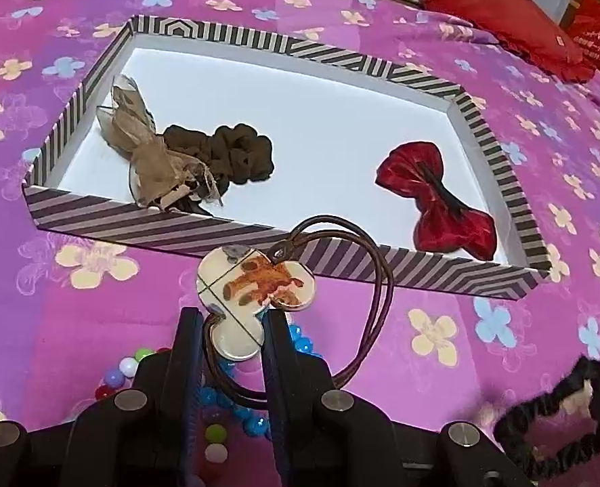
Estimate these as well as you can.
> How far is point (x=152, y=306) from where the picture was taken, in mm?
around 201 millimeters
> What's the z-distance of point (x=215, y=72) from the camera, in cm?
around 34.0 centimeters
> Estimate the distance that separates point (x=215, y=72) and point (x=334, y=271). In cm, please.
around 21.6 centimeters
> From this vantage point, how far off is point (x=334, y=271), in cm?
around 23.7 centimeters
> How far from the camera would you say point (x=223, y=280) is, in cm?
around 12.2 centimeters
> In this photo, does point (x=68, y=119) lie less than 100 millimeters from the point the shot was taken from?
no
